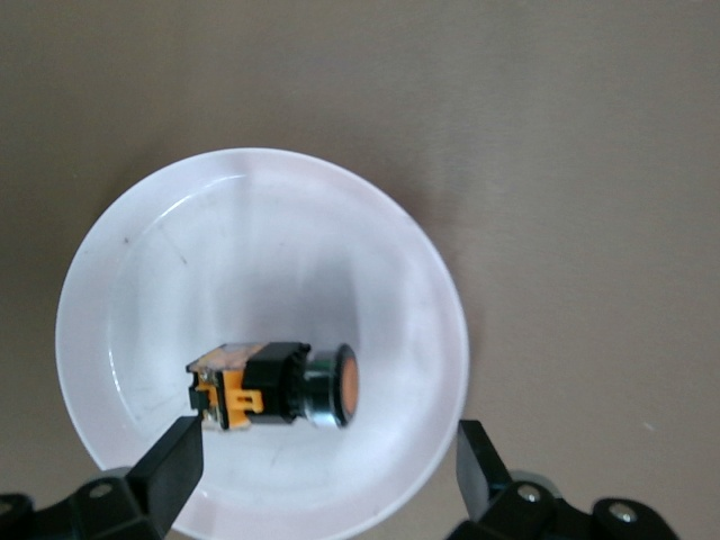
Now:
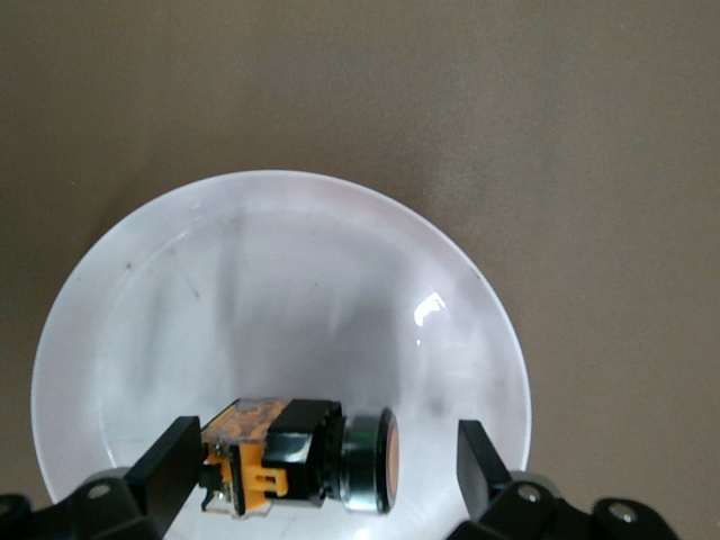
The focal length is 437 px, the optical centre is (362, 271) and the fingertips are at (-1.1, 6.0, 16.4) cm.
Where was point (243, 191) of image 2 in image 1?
[217, 169]
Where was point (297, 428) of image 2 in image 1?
[270, 360]
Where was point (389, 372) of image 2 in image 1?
[348, 316]
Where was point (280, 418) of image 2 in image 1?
[257, 354]
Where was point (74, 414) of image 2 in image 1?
[92, 368]
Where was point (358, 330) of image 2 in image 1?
[321, 281]
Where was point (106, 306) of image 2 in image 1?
[110, 276]
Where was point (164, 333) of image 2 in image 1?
[160, 295]
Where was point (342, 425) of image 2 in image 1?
[305, 357]
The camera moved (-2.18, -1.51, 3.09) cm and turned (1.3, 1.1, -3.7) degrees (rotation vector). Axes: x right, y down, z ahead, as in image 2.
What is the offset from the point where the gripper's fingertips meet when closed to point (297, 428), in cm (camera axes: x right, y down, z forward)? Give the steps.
Same point in image 1: (270, 360)
Lens distortion: small
With the camera's turn undone = (270, 360) rotated by (-1.3, -1.1, 3.7) degrees = (255, 364)
Disparity in y = 364 - 428 = -64 px
Pixels from centre = 364 - 271 = 93 px
Depth = (focal length * move down - pixels from centre * move ahead) / disparity = (437 * (-1.51) - 93 * 3.09) / (-64) = (-659.87 - 287.37) / (-64) = -947.24 / (-64) = 14.8 cm
Right of the camera = (x - centre x) * depth / focal length = (297 - 362) * 14.8 / 437 = -2.2 cm
Down from the camera = (y - centre y) * depth / focal length = (428 - 271) * 14.8 / 437 = 5.3 cm
Offset = (right, down, depth) - fingertips = (-2.2, 5.3, 14.8) - (-1.1, 6.0, 16.4) = (-1.1, -0.7, -1.6) cm
Between the fingers? yes
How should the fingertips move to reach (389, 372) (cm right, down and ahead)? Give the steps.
Same point in image 1: (348, 316)
Lens distortion: small
With the camera's turn undone = (348, 316) rotated by (-1.3, -1.1, 3.7) degrees = (336, 325)
Disparity in x = 336 - 389 = -53 px
Pixels from centre = 336 - 362 = -26 px
Depth = (focal length * move right - pixels from centre * move ahead) / disparity = (437 * (-2.18) - (-26) * 3.09) / (-53) = (-952.66 - (-80.34)) / (-53) = -872.32 / (-53) = 16.5 cm
Right of the camera = (x - centre x) * depth / focal length = (389 - 362) * 16.5 / 437 = 1.0 cm
Down from the camera = (y - centre y) * depth / focal length = (372 - 271) * 16.5 / 437 = 3.8 cm
Offset = (right, down, depth) - fingertips = (1.0, 3.8, 16.5) - (-1.1, 6.0, 16.4) = (2.1, -2.2, 0.1) cm
Between the fingers? no
